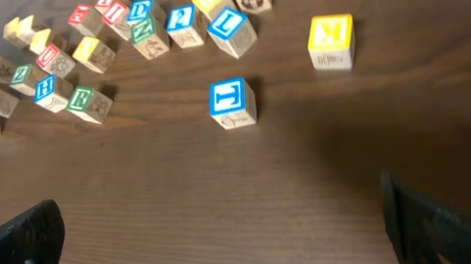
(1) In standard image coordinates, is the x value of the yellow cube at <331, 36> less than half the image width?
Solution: No.
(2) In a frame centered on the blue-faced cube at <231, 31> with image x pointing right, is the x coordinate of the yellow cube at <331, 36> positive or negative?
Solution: Positive.
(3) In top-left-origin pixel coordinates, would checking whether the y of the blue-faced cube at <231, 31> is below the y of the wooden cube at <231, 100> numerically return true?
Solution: Yes.
